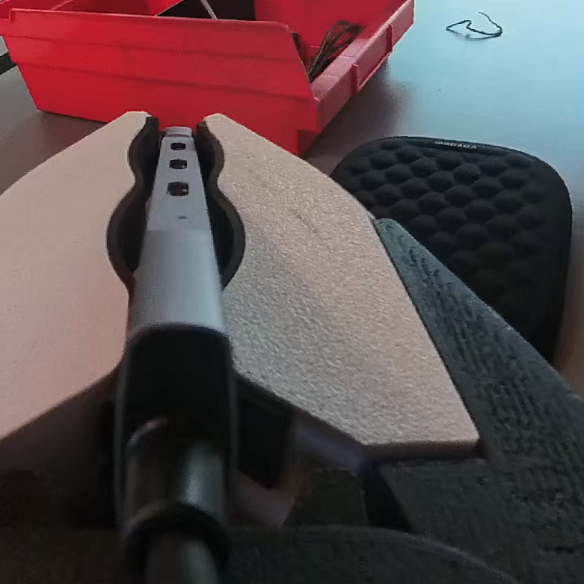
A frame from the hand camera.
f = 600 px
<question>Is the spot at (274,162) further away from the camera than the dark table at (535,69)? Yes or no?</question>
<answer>No</answer>
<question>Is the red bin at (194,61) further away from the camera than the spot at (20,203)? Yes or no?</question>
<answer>Yes</answer>
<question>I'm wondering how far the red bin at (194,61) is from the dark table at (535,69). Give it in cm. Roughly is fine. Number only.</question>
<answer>27</answer>
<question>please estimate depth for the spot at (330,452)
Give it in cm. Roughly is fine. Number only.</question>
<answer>7</answer>
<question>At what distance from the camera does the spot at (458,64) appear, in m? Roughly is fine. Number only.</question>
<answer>0.50</answer>
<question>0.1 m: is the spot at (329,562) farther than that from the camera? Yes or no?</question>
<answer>No</answer>
